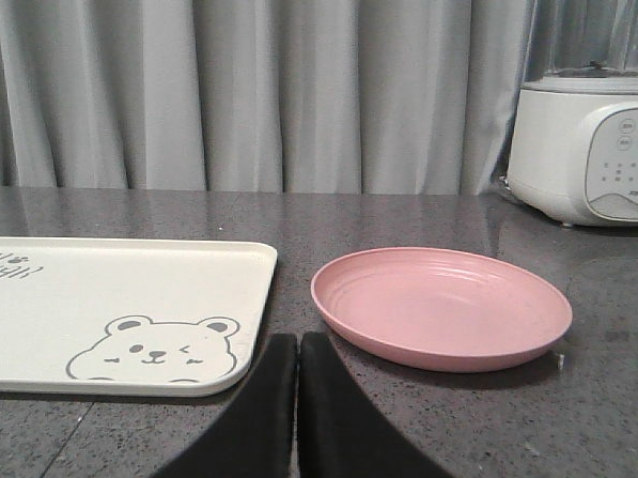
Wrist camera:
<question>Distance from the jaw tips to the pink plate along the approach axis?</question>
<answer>approximately 28.3 cm</answer>
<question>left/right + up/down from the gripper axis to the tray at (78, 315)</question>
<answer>left 17.5 cm / down 14.1 cm</answer>
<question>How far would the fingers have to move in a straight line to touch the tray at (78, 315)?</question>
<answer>approximately 36.1 cm</answer>
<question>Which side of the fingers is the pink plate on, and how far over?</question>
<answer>right 11.0 cm</answer>
